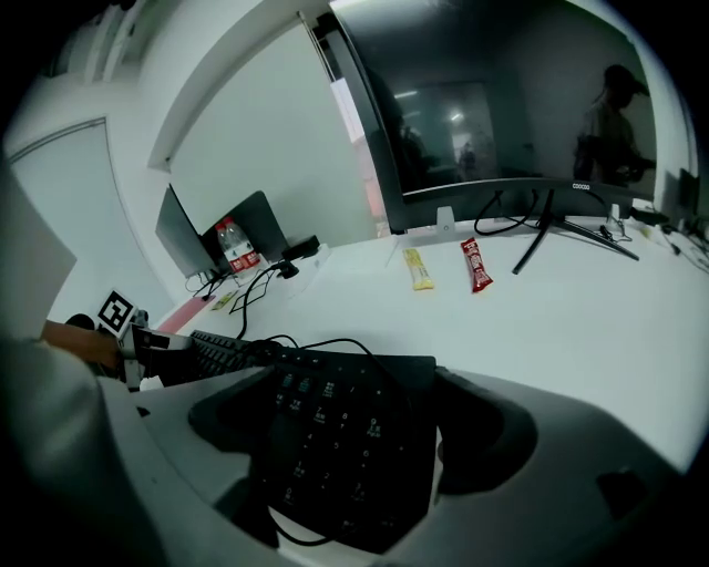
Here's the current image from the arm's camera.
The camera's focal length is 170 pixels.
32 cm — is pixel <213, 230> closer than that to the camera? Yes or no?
No.

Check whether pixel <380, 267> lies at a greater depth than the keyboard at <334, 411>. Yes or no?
Yes.

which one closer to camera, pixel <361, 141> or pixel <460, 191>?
Pixel <460, 191>, it seems.

